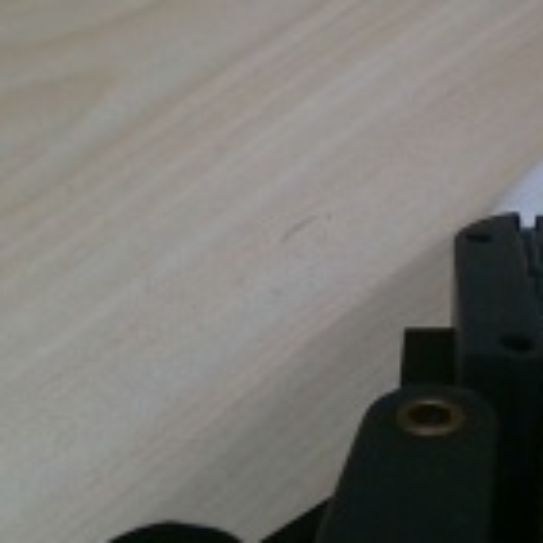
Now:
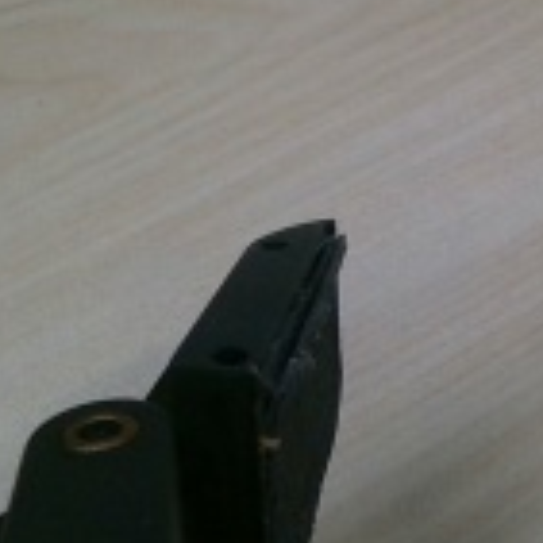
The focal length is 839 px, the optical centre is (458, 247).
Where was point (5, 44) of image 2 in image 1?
out of view
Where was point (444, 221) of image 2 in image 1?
[35, 444]
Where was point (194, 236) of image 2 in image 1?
out of view
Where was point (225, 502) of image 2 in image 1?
on the gripper
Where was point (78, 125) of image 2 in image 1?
out of view
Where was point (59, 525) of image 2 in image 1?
on the gripper
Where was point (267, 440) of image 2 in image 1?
on the gripper
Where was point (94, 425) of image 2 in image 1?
on the gripper
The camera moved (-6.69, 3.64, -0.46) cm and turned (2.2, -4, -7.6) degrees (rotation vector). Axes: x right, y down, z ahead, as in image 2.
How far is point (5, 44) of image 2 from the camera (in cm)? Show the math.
Same point in image 1: out of view, so can't triangulate
Estimated depth ≈ 16.4 cm
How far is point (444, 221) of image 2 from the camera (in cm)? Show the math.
Same point in image 1: (35, 444)
Lens distortion: small
Without the rotation = (35, 444) rotated by (-2.2, 4, 7.6) degrees = (79, 418)
Parallax in x = 79 − 444 = -365 px
Pixels from centre = 79 − 458 = -379 px
Depth = (focal length × move right − pixels from centre × move ahead) ÷ parallax = (839 × (-6.69) − (-379) × (-0.46)) ÷ (-365) = (-5612.91 − 174.34) ÷ (-365) = -5787.25 ÷ (-365) = 15.9 cm
